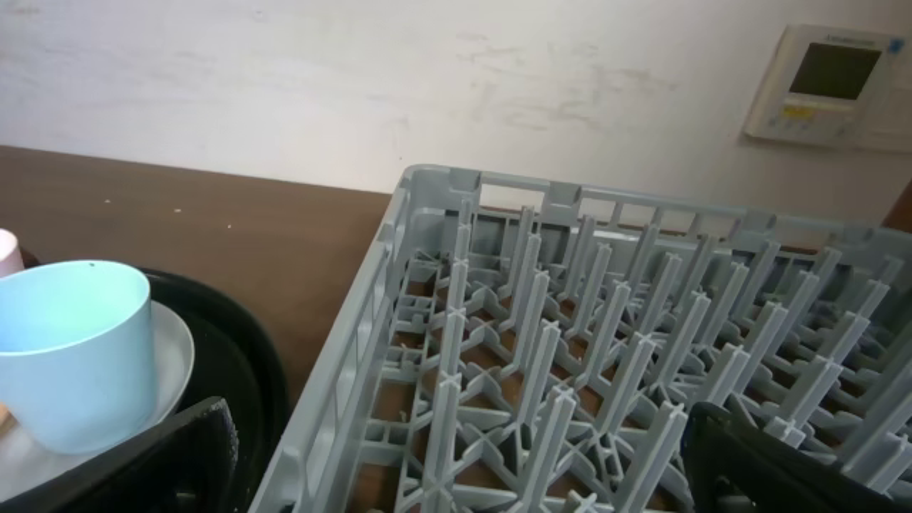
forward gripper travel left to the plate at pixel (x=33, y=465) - 101 mm.
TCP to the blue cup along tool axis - 96 mm.
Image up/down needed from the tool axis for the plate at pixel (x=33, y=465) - Down.
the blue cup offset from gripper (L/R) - 168 mm left.
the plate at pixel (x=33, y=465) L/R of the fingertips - Left.
